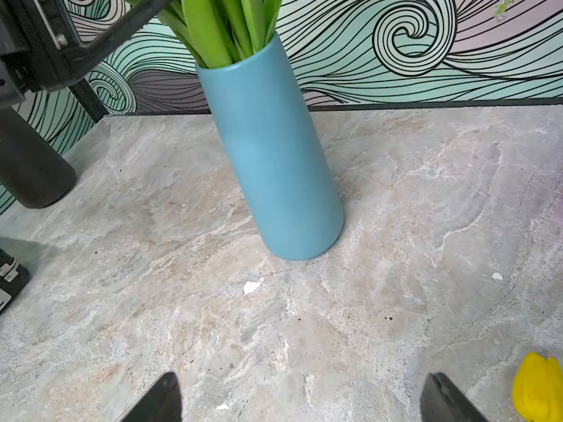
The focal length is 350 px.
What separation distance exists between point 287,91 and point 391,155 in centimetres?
24.1

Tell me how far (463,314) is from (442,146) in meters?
0.221

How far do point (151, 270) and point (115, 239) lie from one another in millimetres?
104

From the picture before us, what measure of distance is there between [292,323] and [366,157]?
0.787 feet

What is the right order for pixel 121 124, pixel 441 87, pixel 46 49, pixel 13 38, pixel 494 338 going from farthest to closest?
pixel 121 124, pixel 441 87, pixel 494 338, pixel 46 49, pixel 13 38

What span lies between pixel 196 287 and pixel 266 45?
27.7 centimetres

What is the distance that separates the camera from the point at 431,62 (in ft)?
1.645

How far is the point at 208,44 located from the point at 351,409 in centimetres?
29.1

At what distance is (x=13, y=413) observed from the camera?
39.3cm

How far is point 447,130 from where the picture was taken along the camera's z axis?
47.0 centimetres

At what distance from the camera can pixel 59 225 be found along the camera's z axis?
595 millimetres

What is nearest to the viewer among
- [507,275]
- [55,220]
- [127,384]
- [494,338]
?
[494,338]

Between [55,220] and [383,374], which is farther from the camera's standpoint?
[55,220]

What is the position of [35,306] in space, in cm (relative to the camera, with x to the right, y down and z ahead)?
(-32.8, 11.7, 48.9)

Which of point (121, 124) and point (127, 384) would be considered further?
point (121, 124)

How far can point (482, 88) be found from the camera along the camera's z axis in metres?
0.497

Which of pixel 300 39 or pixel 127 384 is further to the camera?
pixel 300 39

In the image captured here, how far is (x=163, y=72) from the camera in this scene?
717 millimetres

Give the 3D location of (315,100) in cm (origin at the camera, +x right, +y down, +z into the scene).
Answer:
(6.4, -18.7, 62.1)

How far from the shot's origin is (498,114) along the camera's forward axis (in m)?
0.461

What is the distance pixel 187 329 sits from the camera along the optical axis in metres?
0.394

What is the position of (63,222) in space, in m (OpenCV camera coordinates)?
(-0.358, 0.017, 0.598)

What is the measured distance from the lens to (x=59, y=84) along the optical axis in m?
0.189
